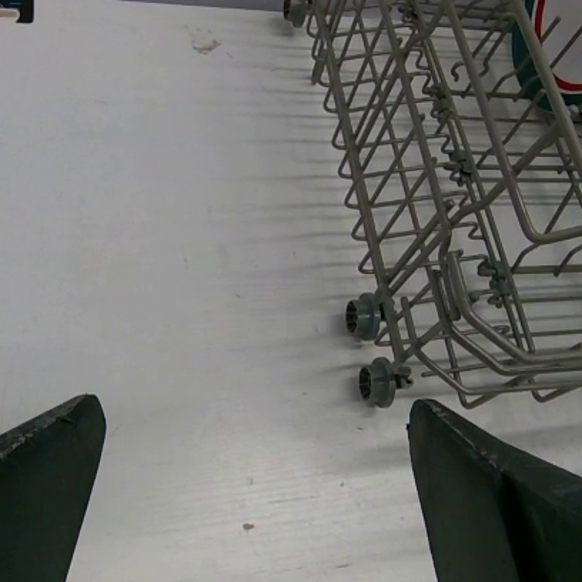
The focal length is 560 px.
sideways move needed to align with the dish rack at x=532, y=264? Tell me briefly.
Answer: About 0.227m to the right.
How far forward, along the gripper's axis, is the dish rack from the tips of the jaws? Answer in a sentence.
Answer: It's 0.280m.
